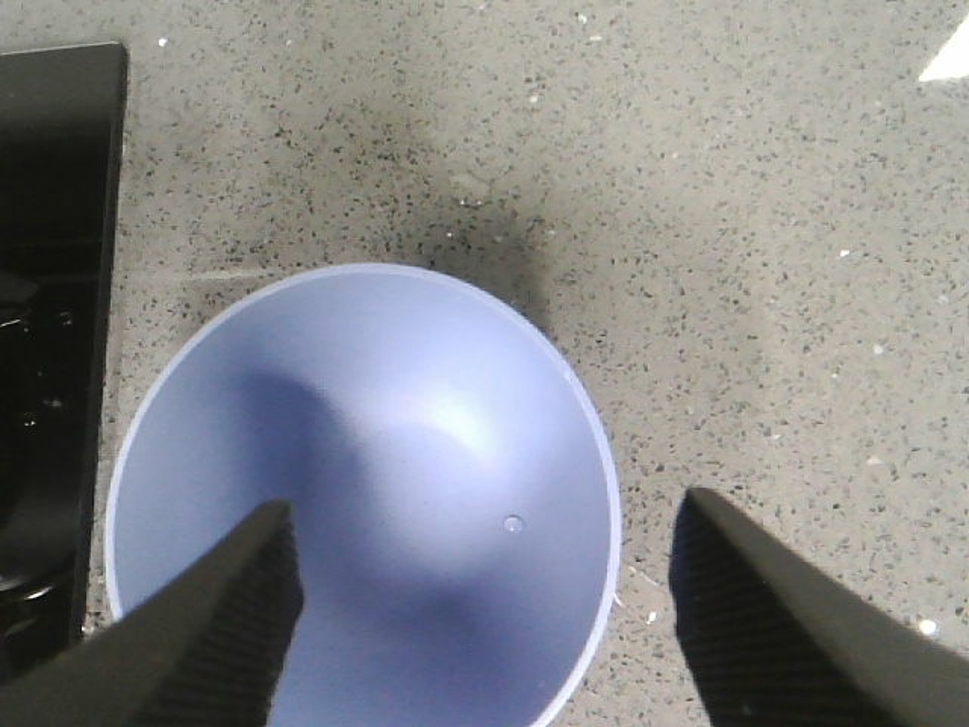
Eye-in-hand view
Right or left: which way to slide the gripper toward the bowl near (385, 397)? left
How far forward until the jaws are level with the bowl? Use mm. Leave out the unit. 154
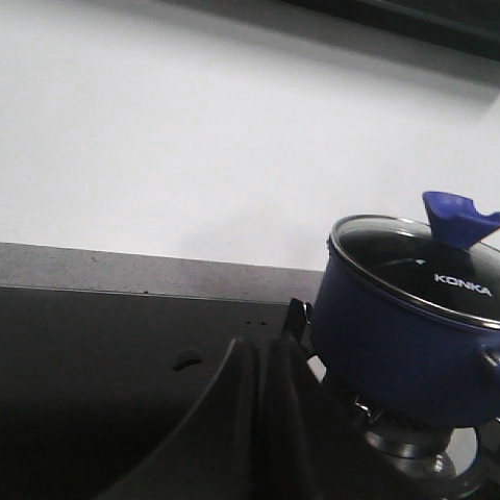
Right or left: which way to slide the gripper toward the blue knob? right
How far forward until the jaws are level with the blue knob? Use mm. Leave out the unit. 222
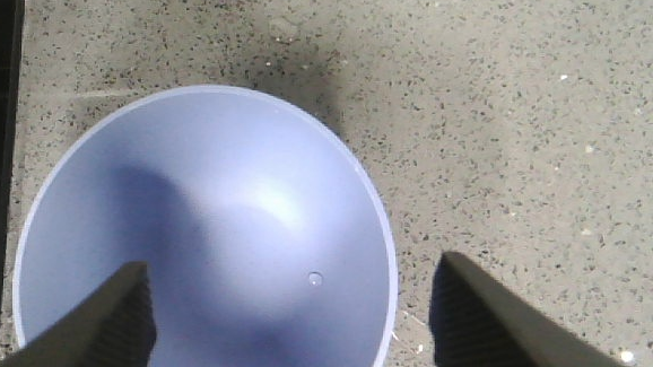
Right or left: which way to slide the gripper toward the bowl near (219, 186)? left
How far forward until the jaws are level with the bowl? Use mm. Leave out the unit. 154
